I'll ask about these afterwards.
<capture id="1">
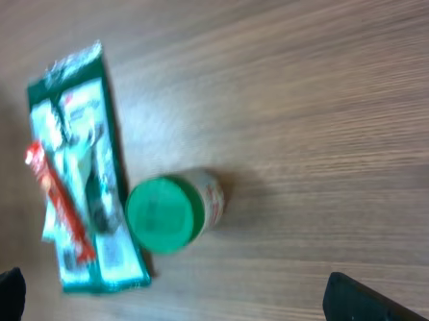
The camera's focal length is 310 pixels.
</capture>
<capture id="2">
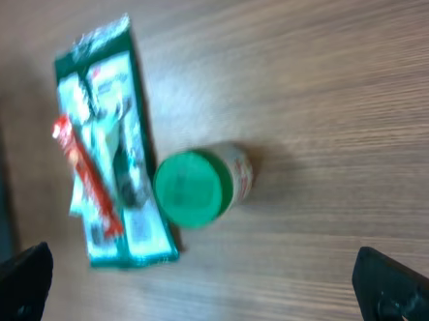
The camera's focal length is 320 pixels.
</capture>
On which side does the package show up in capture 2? left
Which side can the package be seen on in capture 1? left
